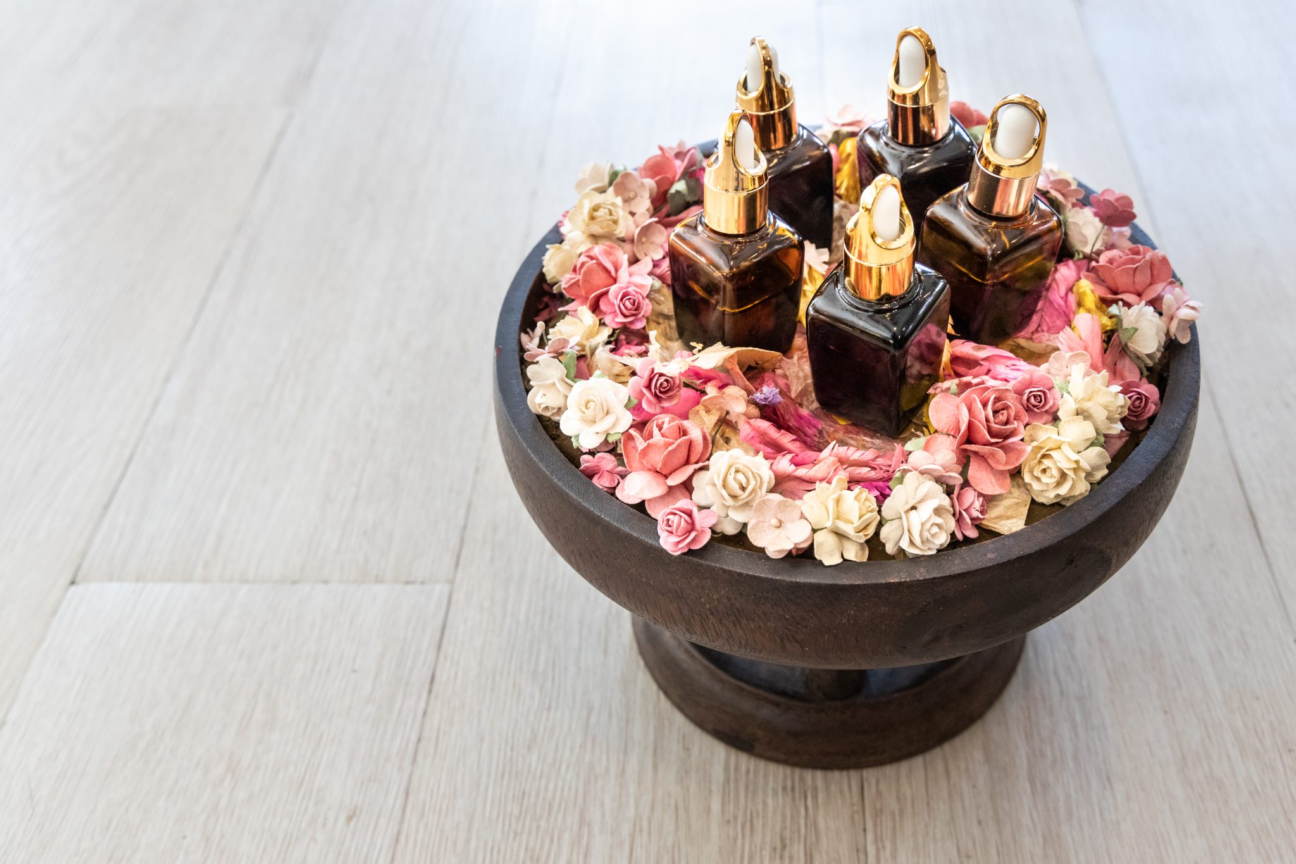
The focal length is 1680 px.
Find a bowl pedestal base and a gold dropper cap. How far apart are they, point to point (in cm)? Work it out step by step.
Bowl pedestal base: at (824, 702), depth: about 63.4 cm
Gold dropper cap: at (878, 253), depth: about 49.0 cm
Difference across the image: about 15.4 cm
Depth difference = 63.4 - 49.0 = 14.4 cm
Total distance = sqrt(difference across the image^2 + depth difference^2) = sqrt(15.4^2 + 14.4^2) = 21.1 cm
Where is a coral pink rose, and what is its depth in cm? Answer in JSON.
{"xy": [984, 433], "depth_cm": 49.8}
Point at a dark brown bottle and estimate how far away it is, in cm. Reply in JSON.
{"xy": [876, 320], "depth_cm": 50.0}
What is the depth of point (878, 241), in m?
0.488
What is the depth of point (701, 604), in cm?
50.2
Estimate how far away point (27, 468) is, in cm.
80.3
